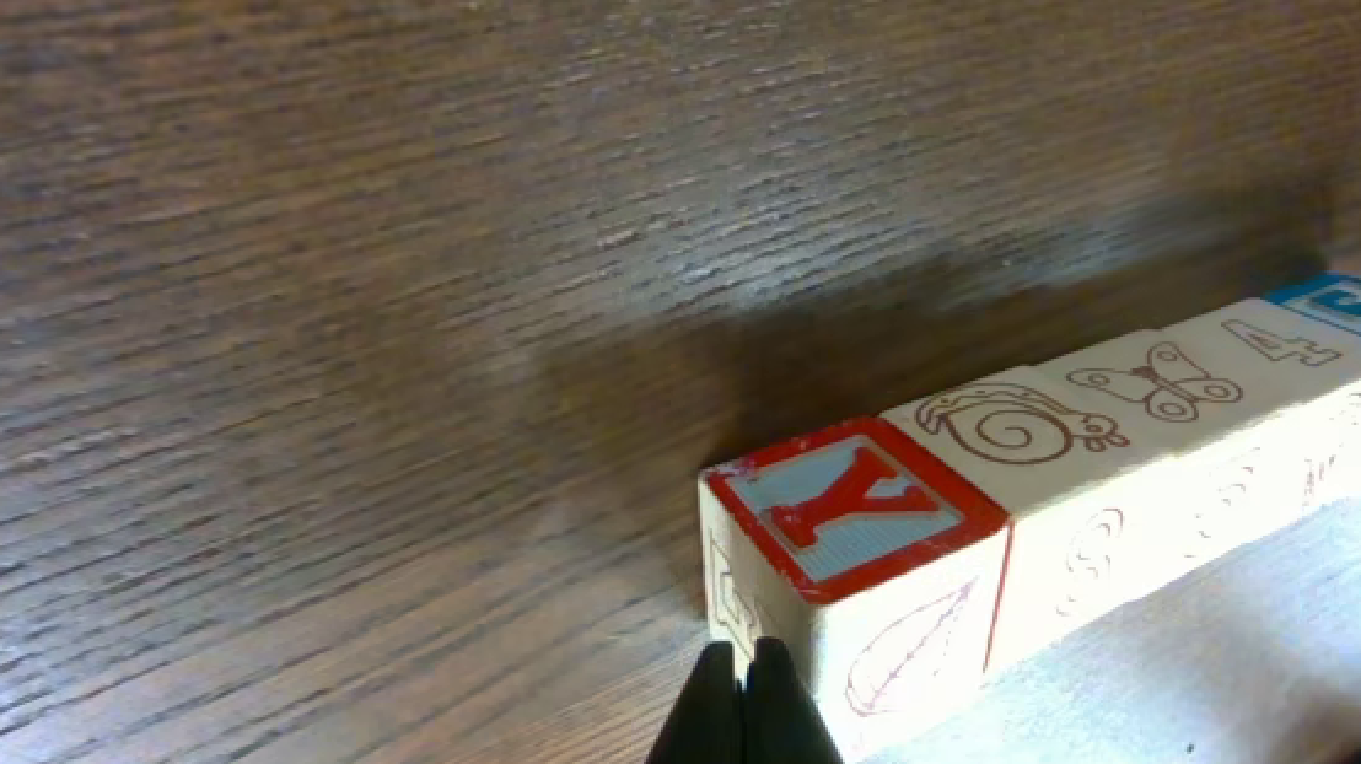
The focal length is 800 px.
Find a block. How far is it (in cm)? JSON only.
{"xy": [851, 531], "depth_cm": 9.8}
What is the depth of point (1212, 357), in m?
0.14
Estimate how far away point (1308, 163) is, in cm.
14.9
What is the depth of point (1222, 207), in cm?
14.2
